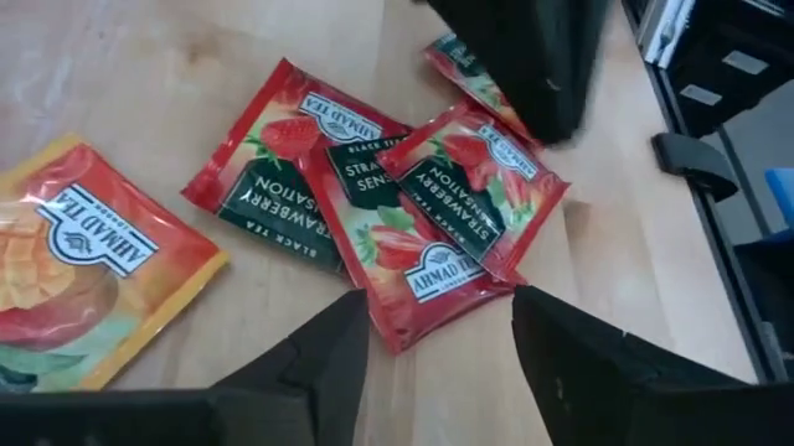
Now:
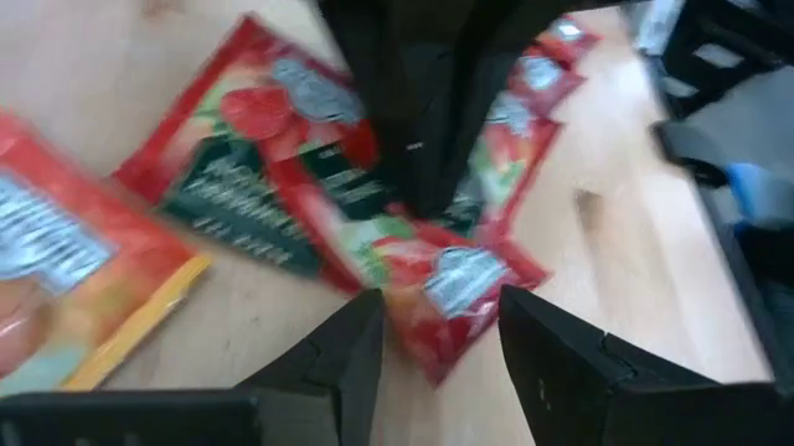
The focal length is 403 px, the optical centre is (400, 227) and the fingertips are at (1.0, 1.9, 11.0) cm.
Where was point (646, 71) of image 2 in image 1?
[653, 83]
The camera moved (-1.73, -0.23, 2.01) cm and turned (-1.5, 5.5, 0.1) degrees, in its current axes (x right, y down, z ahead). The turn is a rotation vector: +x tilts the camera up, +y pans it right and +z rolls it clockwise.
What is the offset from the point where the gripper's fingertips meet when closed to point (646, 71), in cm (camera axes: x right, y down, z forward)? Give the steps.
Same point in image 1: (653, 83)
Lens distortion: small
With the camera's turn undone = (653, 83) rotated by (1.5, -5.5, -0.1) degrees = (604, 79)
Shift in x = 604 - 646 = -42 px
Pixels from centre = 604 - 400 = 204 px
Depth = (focal length * move right - pixels from centre * move ahead) / shift = (403 * (-1.73) - 204 * 2.01) / (-42) = (-697.19 - 410.04) / (-42) = -1107.23 / (-42) = 26.4 cm
Right of the camera ~ 16.4 cm
Down from the camera ~ -10.4 cm
Offset = (right, down, depth) - fingertips = (16.4, -10.4, 26.4) - (1.0, 1.9, 11.0) = (15.4, -12.3, 15.4) cm
If I closed now, would that point be between the fingertips? no
